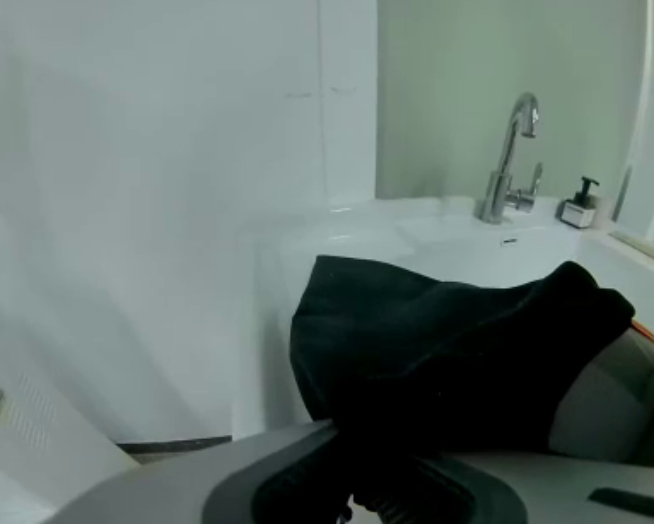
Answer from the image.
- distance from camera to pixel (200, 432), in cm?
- Approximately 71.7 cm.
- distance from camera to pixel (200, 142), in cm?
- Approximately 38.8 cm.
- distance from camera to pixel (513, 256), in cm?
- Approximately 46.9 cm.
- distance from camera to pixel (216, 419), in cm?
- Approximately 69.4 cm.
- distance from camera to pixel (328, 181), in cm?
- Approximately 45.1 cm.
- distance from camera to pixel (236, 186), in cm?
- Approximately 43.0 cm.
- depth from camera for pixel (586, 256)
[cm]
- Maybe 47.9 cm.
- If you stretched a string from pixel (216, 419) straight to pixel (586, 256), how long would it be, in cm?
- Around 116.1 cm, point to point.
